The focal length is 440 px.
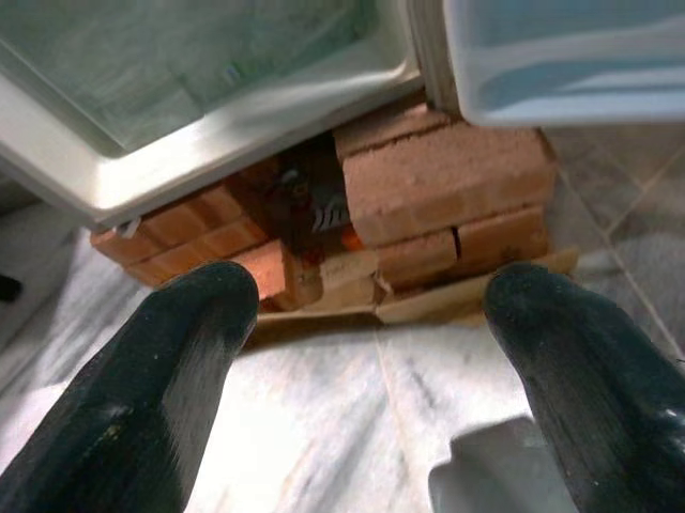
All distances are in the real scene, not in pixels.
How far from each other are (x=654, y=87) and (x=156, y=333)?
0.33m

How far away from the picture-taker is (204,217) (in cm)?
57.1

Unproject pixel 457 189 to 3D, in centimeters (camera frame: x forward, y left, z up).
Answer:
(42.7, -11.0, 6.5)

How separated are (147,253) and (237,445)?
0.29m

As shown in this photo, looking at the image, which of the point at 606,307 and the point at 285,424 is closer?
the point at 606,307

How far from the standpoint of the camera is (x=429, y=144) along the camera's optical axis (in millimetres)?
459

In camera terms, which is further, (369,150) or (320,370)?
(320,370)

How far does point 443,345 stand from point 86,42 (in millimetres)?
520

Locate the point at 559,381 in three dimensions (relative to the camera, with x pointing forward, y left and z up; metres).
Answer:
(0.075, -0.037, -0.022)

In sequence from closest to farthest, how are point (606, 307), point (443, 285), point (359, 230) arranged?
point (606, 307), point (359, 230), point (443, 285)

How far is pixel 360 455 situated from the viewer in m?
0.51

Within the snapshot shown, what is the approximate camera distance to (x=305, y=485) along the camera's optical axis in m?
0.52

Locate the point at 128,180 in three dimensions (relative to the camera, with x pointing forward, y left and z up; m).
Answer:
(0.525, 0.262, 0.092)

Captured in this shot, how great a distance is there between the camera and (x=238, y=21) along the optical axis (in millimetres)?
456

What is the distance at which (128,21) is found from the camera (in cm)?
43.3

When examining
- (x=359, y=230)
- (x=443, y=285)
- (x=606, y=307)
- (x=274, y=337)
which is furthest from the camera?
(x=274, y=337)

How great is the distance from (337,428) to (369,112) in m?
0.38

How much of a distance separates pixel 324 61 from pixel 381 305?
300 mm

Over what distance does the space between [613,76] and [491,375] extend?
0.34 m

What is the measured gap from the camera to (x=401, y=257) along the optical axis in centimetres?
49.6

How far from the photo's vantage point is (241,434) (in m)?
0.58

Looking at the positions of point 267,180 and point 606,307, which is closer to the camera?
point 606,307

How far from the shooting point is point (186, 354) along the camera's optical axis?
0.07 meters
